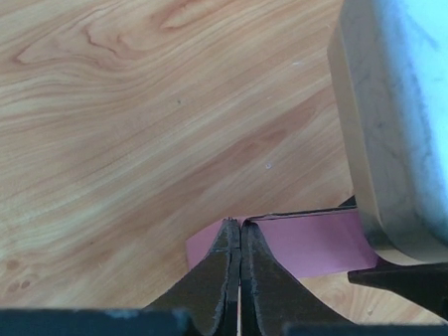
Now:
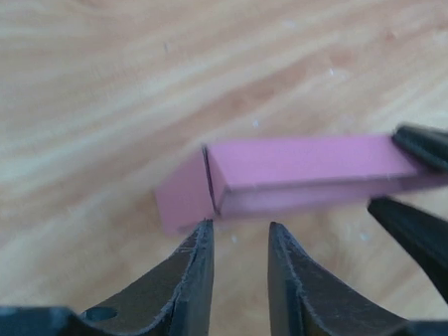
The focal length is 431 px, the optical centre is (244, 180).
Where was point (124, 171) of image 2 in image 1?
[147, 224]
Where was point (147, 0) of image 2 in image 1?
[159, 57]
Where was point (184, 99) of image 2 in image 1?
[199, 150]
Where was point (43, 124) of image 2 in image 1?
[71, 188]
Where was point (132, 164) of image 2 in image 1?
[154, 217]
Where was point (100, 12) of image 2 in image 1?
[117, 75]
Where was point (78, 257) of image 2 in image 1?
hidden
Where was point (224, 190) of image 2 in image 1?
moved
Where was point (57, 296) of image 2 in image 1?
out of view
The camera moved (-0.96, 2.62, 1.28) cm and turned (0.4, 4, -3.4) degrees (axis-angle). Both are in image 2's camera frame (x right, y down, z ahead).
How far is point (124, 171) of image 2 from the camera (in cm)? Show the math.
Match in image 1: (147, 224)
Lens distortion: small
Corrected for the turn = (147, 224) rotated by (-0.4, -4, 3.4) degrees = (112, 221)
Parallax in y = 221 - 171 = 50 px
Pixels from centre = 221 - 180 = 41 px
Depth = (focal length * move down - pixels from centre * move ahead) / parallax = (431 * 2.62 - 41 * 1.28) / 50 = (1129.22 - 52.48) / 50 = 1076.74 / 50 = 21.5 cm
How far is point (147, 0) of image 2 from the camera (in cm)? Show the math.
Match in image 1: (159, 57)
Lens distortion: small
Corrected for the turn = (159, 57) rotated by (-0.4, -4, 3.4) degrees = (135, 53)
Parallax in y = 53 - 0 = 53 px
Pixels from centre = 53 - 180 = -127 px
Depth = (focal length * move down - pixels from centre * move ahead) / parallax = (431 * 2.62 - (-127) * 1.28) / 53 = (1129.22 - (-162.56)) / 53 = 1291.78 / 53 = 24.4 cm
